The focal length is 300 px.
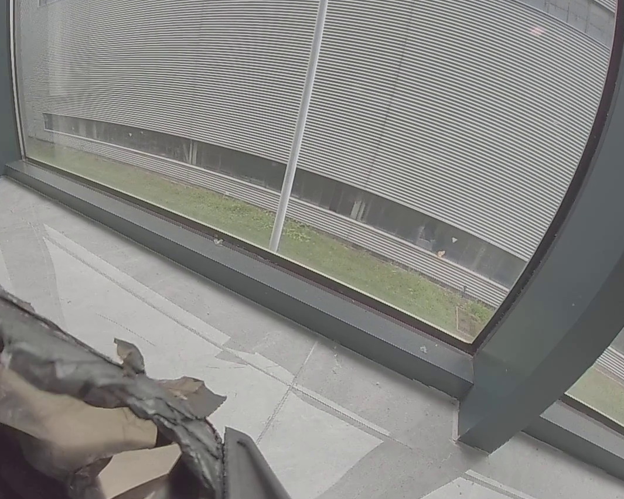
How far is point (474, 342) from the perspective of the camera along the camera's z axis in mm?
457

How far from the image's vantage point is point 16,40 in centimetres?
48.7

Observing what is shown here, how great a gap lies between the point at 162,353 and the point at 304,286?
24.4 cm

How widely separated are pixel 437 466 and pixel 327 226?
0.370 metres

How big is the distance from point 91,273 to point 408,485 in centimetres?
55.0

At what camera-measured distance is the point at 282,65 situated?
0.419 metres

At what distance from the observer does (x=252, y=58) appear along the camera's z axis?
0.424m

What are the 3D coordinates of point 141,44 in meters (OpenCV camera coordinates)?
(-0.290, -0.401, 0.450)

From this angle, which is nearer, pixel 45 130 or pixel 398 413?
pixel 398 413

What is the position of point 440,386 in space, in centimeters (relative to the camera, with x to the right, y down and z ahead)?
(19.5, 18.9, 42.0)

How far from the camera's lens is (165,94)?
483 millimetres

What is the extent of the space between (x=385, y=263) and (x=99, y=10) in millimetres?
741

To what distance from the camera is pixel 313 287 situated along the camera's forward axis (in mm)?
495

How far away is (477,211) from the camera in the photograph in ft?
1.365

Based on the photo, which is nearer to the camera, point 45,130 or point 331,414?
point 331,414

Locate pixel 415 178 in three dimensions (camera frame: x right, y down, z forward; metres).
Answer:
(0.146, -0.098, 0.431)

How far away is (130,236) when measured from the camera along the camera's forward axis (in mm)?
522

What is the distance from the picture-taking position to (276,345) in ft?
1.354

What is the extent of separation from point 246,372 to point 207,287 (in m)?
0.171

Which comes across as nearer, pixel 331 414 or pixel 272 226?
pixel 331 414

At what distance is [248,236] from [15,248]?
0.463 meters
